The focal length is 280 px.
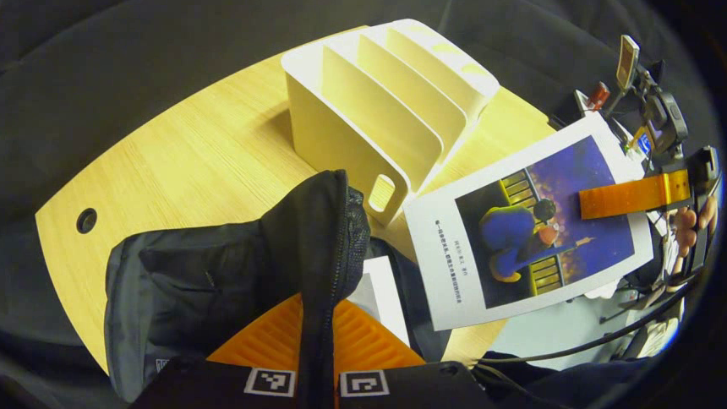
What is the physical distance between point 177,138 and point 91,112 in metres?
0.197

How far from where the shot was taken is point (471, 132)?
1.762 ft

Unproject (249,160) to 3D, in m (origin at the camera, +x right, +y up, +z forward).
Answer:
(-0.192, 0.085, 0.425)

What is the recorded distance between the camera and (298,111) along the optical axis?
0.342 meters

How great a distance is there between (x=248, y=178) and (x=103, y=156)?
0.369 meters

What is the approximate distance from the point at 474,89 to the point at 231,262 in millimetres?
471

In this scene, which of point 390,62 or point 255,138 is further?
point 255,138

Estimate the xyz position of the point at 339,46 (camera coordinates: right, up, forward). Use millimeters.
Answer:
(-25, 270, 343)

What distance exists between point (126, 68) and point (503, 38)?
4.055 feet

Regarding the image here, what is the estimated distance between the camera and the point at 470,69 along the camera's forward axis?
0.410 metres

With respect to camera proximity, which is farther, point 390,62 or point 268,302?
point 390,62

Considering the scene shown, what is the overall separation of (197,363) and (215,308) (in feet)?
0.831

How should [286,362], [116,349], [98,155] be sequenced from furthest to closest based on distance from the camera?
[98,155], [116,349], [286,362]

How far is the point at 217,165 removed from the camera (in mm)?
410

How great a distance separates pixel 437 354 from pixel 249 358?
30.3cm

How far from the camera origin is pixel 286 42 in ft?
1.748

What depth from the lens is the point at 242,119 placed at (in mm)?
465

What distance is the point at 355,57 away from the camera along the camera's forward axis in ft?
1.265

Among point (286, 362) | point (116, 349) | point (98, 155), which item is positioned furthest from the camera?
point (98, 155)

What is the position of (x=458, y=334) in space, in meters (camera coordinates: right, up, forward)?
(0.150, -0.217, 0.344)

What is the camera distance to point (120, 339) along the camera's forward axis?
186 mm

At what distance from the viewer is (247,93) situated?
50.2 cm

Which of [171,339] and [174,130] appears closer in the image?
[171,339]
